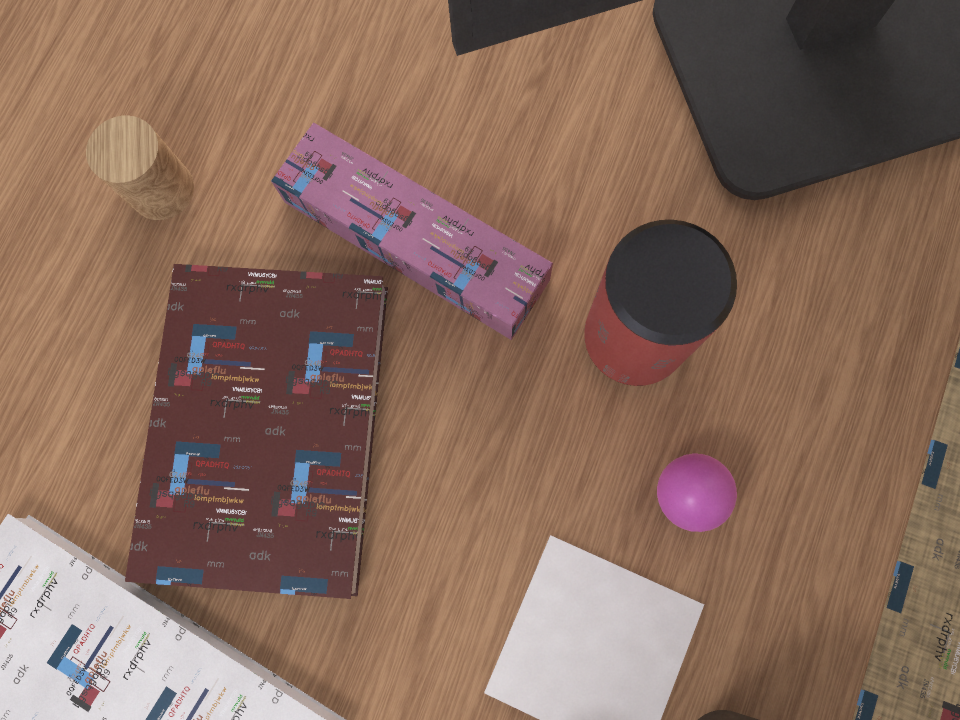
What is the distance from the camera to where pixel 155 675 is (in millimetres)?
481

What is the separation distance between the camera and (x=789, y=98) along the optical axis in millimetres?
559

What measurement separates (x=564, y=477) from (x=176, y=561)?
237 mm

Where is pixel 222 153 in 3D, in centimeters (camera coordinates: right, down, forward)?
(-17.6, -14.1, 57.3)

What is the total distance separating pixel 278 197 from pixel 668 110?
10.66 inches

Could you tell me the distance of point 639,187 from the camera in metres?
0.559

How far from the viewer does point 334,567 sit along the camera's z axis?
490mm

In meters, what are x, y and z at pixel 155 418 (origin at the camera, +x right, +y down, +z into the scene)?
(-0.198, 0.036, 0.511)

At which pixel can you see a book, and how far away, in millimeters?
[261,432], 508 millimeters

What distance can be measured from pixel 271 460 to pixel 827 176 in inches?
15.70

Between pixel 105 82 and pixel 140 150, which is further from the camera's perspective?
pixel 105 82

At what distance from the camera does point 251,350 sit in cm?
51.9

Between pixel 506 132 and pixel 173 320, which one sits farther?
pixel 506 132

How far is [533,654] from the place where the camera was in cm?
49.7

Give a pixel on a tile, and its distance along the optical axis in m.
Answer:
[593,641], 0.497 m

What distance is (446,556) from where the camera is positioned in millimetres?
513

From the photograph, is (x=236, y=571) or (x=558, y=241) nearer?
(x=236, y=571)

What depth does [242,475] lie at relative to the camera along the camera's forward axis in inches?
19.78

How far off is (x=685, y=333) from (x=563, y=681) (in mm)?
224
